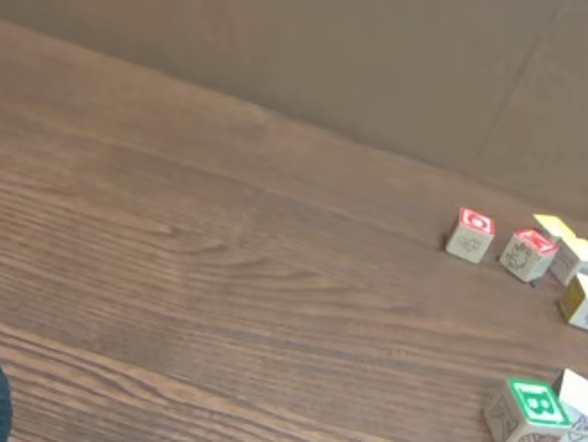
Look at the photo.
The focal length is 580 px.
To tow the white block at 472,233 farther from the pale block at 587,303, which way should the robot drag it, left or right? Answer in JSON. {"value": "left"}
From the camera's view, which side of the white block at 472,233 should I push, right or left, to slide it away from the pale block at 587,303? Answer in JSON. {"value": "right"}
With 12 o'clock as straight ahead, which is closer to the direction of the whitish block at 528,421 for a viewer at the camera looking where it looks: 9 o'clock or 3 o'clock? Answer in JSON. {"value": "3 o'clock"}
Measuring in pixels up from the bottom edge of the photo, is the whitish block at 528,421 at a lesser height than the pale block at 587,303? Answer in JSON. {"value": "yes"}
